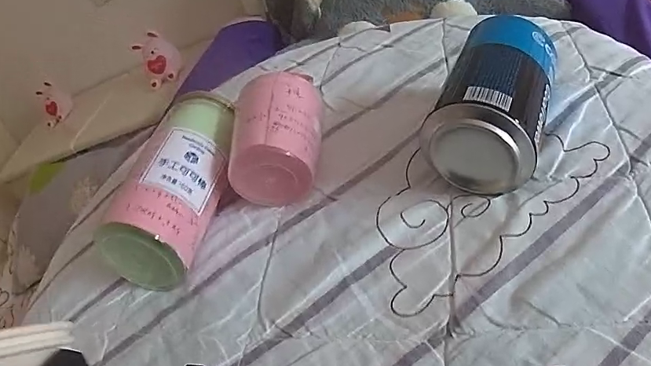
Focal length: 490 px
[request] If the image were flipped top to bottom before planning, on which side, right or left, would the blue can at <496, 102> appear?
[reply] right
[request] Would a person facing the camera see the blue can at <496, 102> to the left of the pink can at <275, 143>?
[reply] yes
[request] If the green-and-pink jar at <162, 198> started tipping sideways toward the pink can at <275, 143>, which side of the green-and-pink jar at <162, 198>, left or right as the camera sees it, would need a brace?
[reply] right
